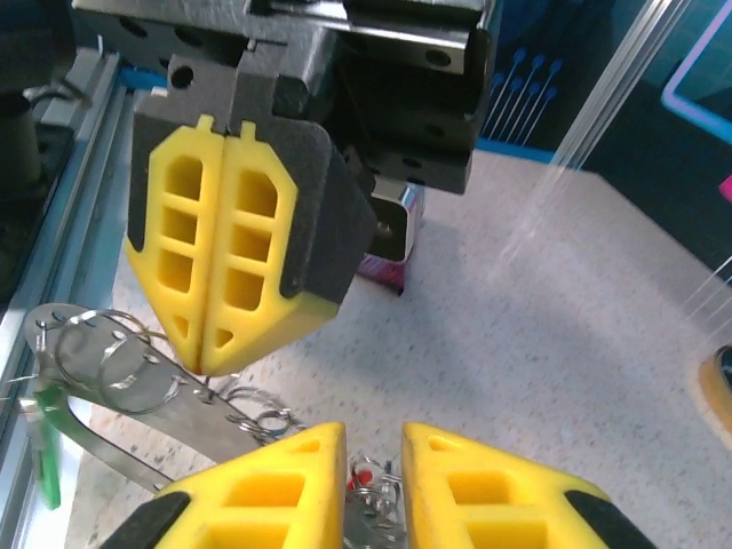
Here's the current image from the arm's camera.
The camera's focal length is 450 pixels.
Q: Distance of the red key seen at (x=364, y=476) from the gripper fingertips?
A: Approx. 5.9 inches.
